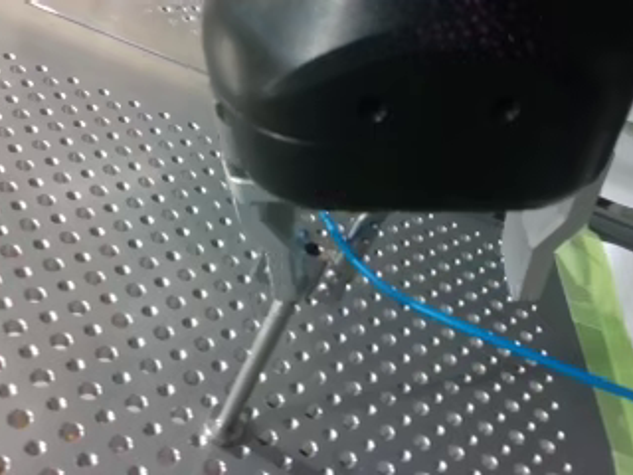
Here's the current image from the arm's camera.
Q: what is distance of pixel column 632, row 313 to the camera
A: 45.0 centimeters
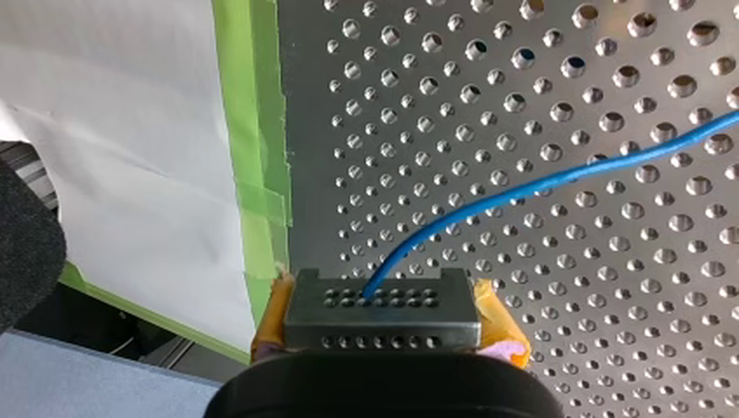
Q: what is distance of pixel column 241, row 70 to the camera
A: 29.0 centimeters
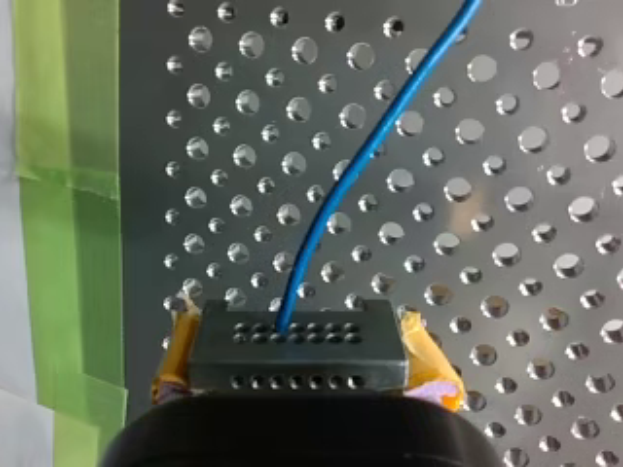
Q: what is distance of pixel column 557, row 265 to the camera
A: 20.5 centimeters
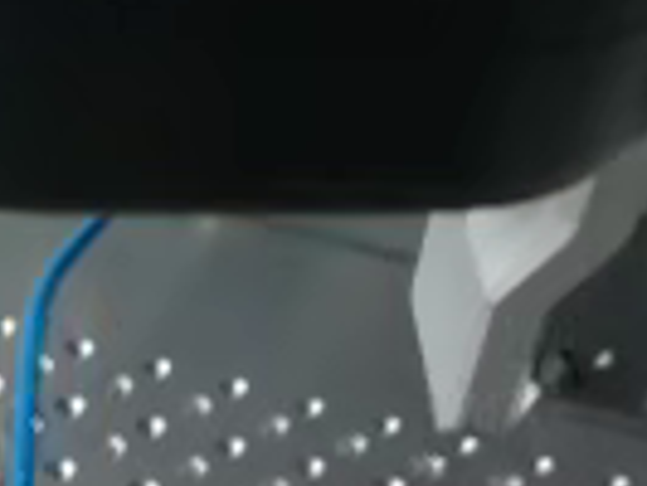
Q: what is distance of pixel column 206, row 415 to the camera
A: 35.7 centimeters
